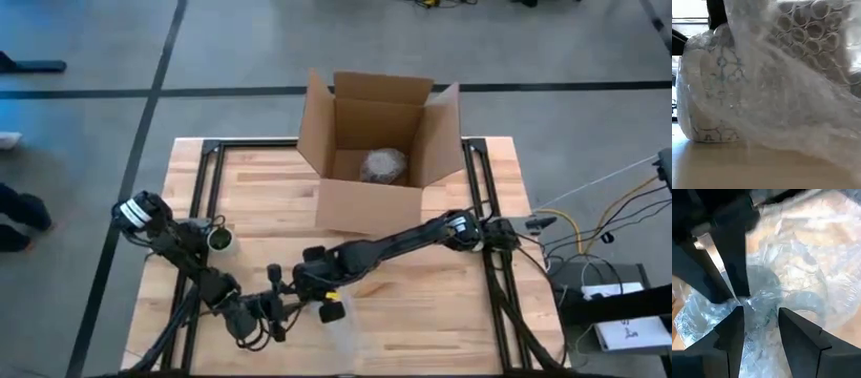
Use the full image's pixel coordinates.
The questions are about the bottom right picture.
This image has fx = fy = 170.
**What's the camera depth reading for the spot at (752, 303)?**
12.4 cm

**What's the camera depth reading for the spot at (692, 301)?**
12.6 cm

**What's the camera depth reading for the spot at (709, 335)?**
6.6 cm

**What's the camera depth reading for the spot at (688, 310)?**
12.2 cm

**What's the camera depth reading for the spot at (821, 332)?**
7.5 cm

